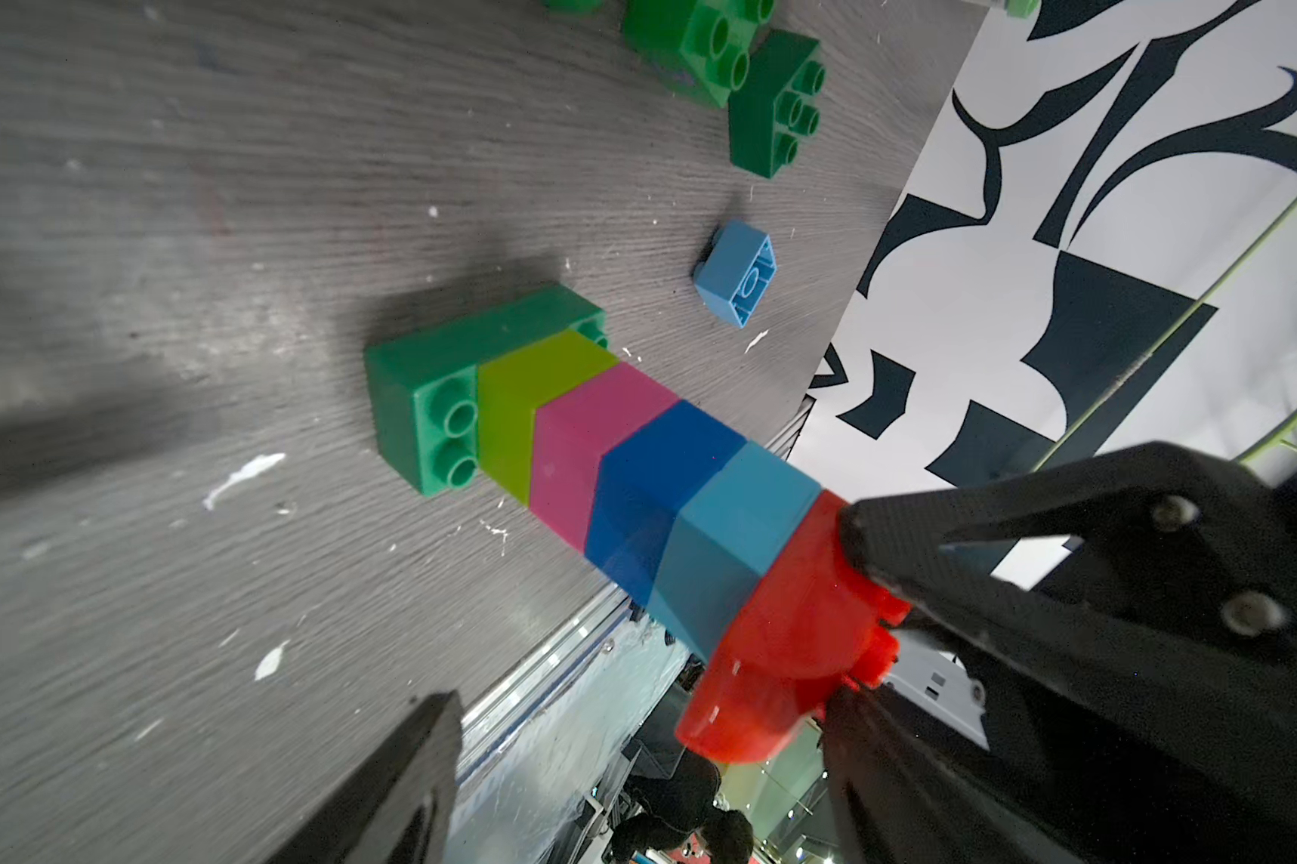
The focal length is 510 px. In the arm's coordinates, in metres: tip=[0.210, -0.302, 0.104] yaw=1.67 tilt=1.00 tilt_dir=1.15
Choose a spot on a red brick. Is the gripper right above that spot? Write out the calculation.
Red brick: pixel (785, 628)
Going straight down, the gripper lands at: (636, 723)
Offset right in the picture ≈ 0.023 m
Offset up in the picture ≈ 0.019 m
Picture right, in the arm's axes = (cos(yaw), sin(yaw)) = (cos(1.67), sin(1.67)) = (-0.099, 0.995)
Picture up, in the arm's axes = (-sin(yaw), cos(yaw)) = (-0.995, -0.099)
Move = offset right * picture right + offset up * picture up = 0.023 * (-0.099, 0.995) + 0.019 * (-0.995, -0.099) = (-0.021, 0.021) m
Goal = tip + move = (0.210, -0.302) + (-0.021, 0.021) = (0.189, -0.281) m
Distance to move = sqrt((-0.021)^2 + 0.021^2) = 0.030 m
Lined up (within 0.02 m)? 0.030 >= 0.02, so no
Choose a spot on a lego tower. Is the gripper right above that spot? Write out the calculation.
Lego tower: pixel (589, 446)
Going straight down, the gripper lands at: (636, 723)
Offset right in the picture ≈ 0.029 m, after correcting for the viewing angle (in raw pixels, the point is left of the landing spot)
Offset up in the picture ≈ 0.023 m
Picture right, in the arm's axes = (cos(yaw), sin(yaw)) = (cos(1.67), sin(1.67)) = (-0.099, 0.995)
Picture up, in the arm's axes = (-sin(yaw), cos(yaw)) = (-0.995, -0.099)
Move = offset right * picture right + offset up * picture up = 0.029 * (-0.099, 0.995) + 0.023 * (-0.995, -0.099) = (-0.026, 0.027) m
Goal = tip + move = (0.210, -0.302) + (-0.026, 0.027) = (0.184, -0.275) m
Distance to move = sqrt((-0.026)^2 + 0.027^2) = 0.037 m
Lined up (within 0.02 m)? 0.037 >= 0.02, so no
